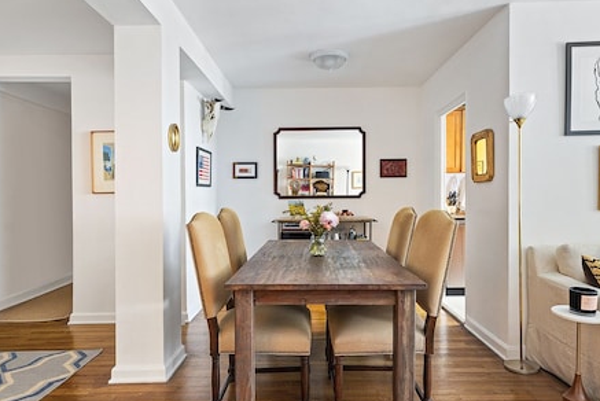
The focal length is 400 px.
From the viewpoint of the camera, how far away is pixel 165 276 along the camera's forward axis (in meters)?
2.63

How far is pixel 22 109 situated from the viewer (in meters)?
4.63

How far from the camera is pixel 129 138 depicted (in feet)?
8.46

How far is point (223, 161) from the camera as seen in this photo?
5.00 metres

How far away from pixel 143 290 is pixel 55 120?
3.65 m

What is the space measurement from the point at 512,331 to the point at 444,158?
6.92 feet

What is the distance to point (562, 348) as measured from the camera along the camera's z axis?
227 centimetres

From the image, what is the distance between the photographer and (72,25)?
3.04 meters

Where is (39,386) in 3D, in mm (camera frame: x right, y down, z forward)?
(-1571, 1128, 2552)

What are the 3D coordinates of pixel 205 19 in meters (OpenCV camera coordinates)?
(-0.68, -1.31, 2.95)

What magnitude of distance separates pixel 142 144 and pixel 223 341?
4.33 ft

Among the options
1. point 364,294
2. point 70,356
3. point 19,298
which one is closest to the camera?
point 364,294

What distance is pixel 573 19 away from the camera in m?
2.55

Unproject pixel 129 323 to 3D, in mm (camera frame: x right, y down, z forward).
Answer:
(-1061, 772, 2602)

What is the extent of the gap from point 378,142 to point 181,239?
2705 mm

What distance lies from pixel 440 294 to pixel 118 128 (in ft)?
7.07

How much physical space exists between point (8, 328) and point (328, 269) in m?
3.19

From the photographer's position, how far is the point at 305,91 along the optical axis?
4921 mm

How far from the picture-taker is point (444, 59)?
3768 millimetres

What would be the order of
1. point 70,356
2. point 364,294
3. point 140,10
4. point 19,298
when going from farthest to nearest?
point 19,298 > point 70,356 > point 140,10 > point 364,294

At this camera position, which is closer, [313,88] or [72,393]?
[72,393]

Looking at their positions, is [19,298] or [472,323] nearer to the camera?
[472,323]

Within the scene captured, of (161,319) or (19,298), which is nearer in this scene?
(161,319)
